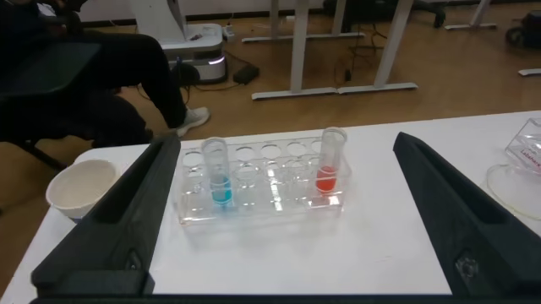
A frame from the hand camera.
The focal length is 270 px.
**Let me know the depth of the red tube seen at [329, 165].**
35.3 cm

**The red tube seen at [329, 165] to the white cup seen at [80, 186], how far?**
30.9 cm

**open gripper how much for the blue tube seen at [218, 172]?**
2.8 cm

